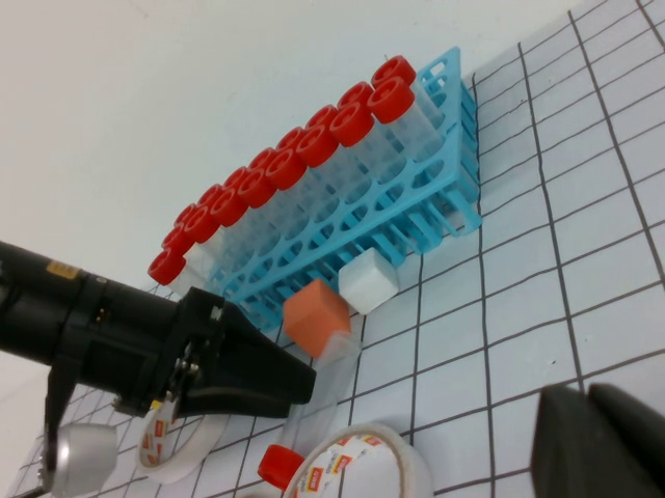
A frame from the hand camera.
front-most of the spot at pixel x=250, y=200, the spot at pixel x=221, y=367 - the spot at pixel x=221, y=367
camera proximity the spot at pixel x=89, y=233 vs the spot at pixel x=622, y=169 - the spot at pixel x=622, y=169
the spot at pixel x=68, y=320 distance from viewpoint - 32.6cm
the spot at pixel x=617, y=194 depth value - 35.1cm
3D dist the spot at pixel x=107, y=316 to the spot at pixel x=250, y=200 - 15.8cm
the spot at pixel x=107, y=316 camera depth - 33.4cm
measured distance the spot at pixel x=221, y=367 to the spot at pixel x=622, y=169 - 25.5cm
real distance the spot at pixel x=68, y=320 to the spot at pixel x=617, y=194 - 30.3cm
